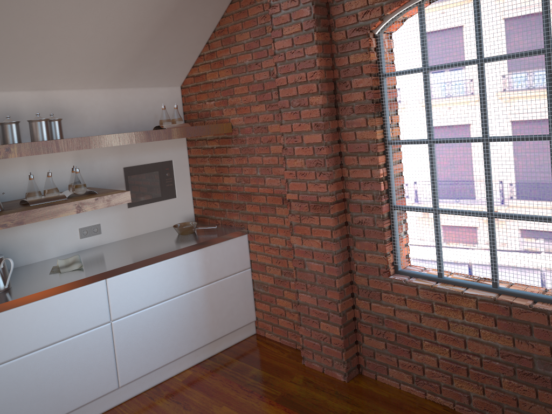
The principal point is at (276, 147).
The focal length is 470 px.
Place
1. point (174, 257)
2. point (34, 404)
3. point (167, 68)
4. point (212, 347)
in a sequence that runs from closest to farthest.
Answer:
point (34, 404), point (174, 257), point (212, 347), point (167, 68)

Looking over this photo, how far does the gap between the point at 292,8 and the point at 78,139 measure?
1.56 m

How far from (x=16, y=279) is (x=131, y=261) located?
0.69 meters

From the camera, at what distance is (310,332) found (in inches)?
126

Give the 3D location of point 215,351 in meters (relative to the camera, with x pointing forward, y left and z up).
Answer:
(3.54, 0.45, -1.52)

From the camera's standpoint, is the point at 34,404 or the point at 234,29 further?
the point at 234,29

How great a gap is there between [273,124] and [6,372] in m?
2.17

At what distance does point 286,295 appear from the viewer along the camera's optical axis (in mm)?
3525

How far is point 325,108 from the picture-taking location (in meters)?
2.92

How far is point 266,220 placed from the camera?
3.59 metres

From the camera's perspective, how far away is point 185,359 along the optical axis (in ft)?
11.0

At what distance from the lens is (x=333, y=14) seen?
2.93 meters

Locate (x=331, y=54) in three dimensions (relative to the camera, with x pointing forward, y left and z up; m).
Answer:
(3.16, -0.37, 0.62)

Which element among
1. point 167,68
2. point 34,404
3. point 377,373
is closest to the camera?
point 34,404

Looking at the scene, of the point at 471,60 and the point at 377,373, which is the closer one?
the point at 471,60

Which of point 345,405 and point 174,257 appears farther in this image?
point 174,257

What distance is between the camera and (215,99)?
3883mm

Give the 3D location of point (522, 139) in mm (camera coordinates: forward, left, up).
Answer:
(2312, -1200, 39)

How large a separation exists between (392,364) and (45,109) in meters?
2.90

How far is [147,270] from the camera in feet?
10.3

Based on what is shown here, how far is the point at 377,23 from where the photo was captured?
2.73 meters

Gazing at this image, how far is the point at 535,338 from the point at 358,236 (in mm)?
1079

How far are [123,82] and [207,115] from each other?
0.72 meters
